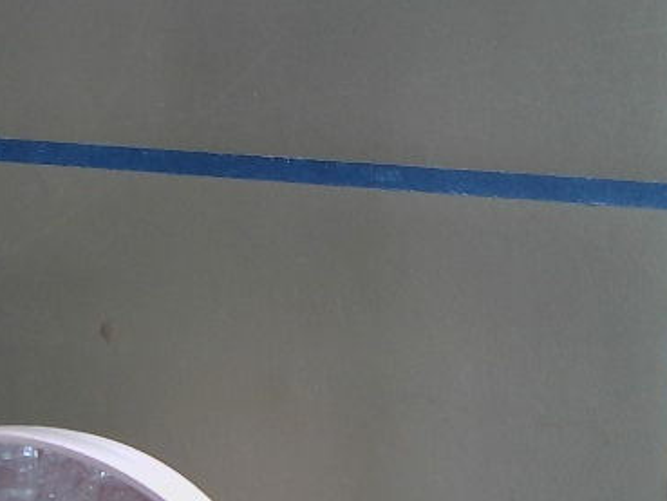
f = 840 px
Judging from the image, how far is the point at (286, 427) from the point at (657, 465)?
A) 5 cm
B) 14 cm
C) 7 cm
D) 10 cm
Answer: B) 14 cm
If you measured straight from the point at (602, 185) to the point at (389, 100) with a ruler, what would you get?
A) 5 cm
B) 3 cm
C) 9 cm
D) 16 cm
Answer: C) 9 cm
How far into the scene is the point at (389, 100), counting from the camera?
A) 34 cm
B) 54 cm
Answer: A) 34 cm
Please tell me the depth of the point at (657, 465) as seen from the camera.
A) 3 cm
B) 33 cm
C) 7 cm
D) 15 cm
Answer: B) 33 cm
